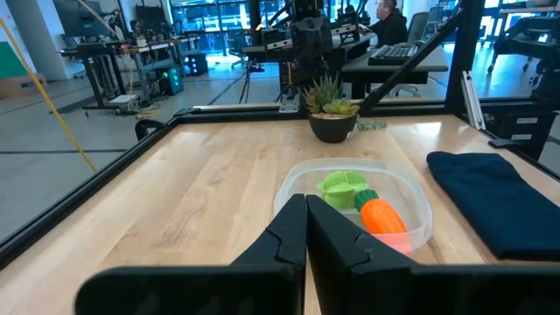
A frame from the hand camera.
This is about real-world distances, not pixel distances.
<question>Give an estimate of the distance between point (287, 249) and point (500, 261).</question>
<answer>Going straight from point (287, 249) to point (500, 261) covers 33.1 cm.</answer>
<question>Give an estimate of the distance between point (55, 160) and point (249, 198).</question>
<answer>Going straight from point (55, 160) to point (249, 198) covers 322.3 cm.</answer>
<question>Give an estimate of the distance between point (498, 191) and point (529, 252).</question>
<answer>Going straight from point (498, 191) to point (529, 252) covers 12.1 cm.</answer>
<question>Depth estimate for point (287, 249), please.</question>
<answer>In this image, the depth of point (287, 249) is roughly 6.4 cm.</answer>
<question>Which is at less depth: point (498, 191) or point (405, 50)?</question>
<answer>From the camera's viewpoint, the closer of point (498, 191) and point (405, 50) is point (498, 191).</answer>
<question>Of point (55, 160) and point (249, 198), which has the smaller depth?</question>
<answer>Between point (55, 160) and point (249, 198), the one more in the foreground is point (249, 198).</answer>
